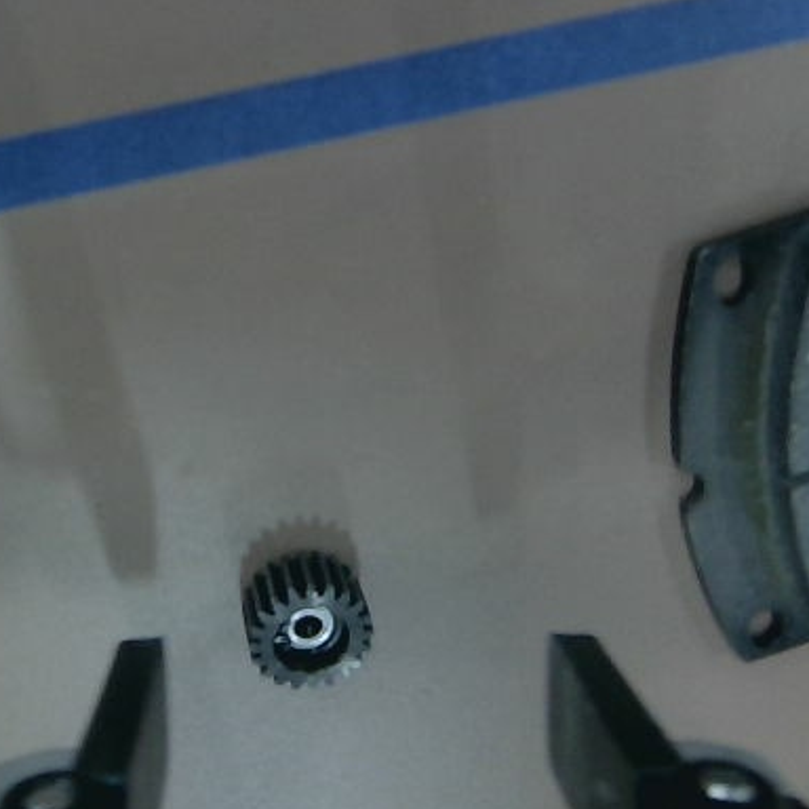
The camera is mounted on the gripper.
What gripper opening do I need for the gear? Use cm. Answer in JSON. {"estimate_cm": 2.1}
